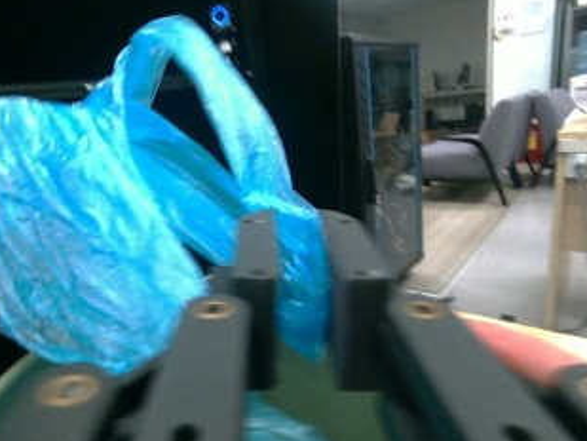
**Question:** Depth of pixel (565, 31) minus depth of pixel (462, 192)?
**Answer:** Roughly 0.71 meters farther from the camera.

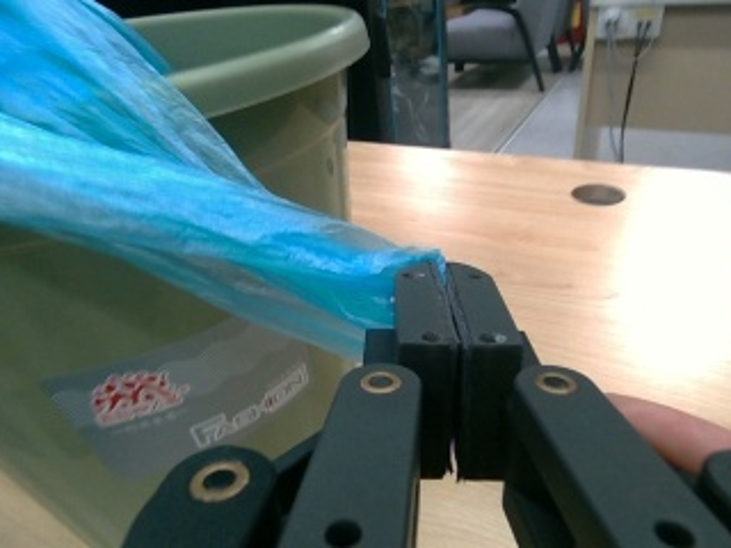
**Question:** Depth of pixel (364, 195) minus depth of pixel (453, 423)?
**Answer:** Roughly 0.45 meters farther from the camera.

